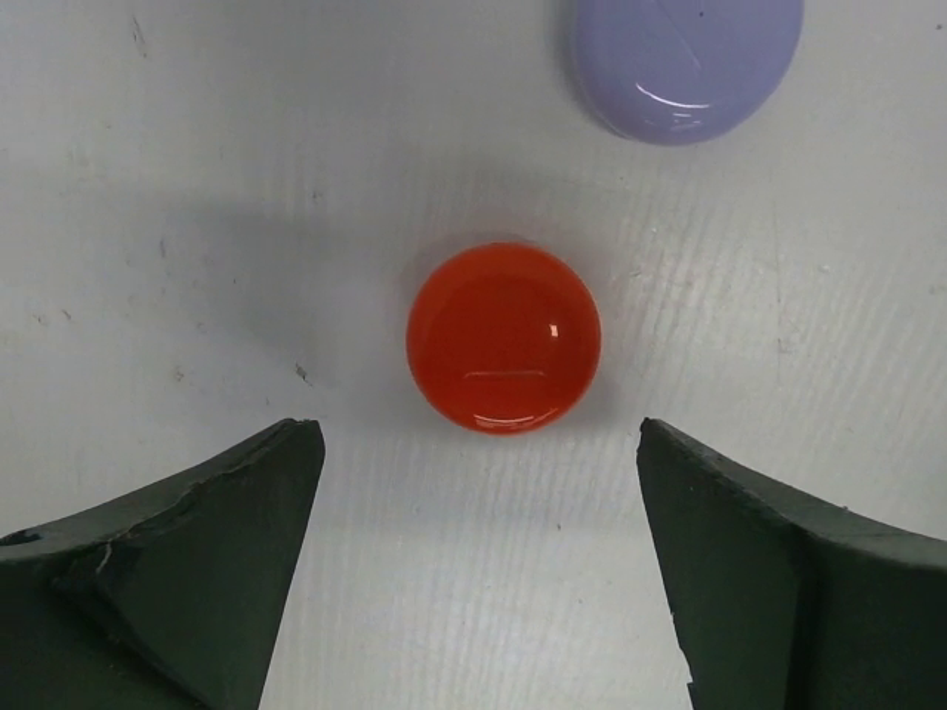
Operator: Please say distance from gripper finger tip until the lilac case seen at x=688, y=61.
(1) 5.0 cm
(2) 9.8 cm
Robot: (2) 9.8 cm
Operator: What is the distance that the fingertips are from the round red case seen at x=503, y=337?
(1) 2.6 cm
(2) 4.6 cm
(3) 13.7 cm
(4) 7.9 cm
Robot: (1) 2.6 cm
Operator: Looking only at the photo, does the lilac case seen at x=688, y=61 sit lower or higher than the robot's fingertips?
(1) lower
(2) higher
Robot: (2) higher
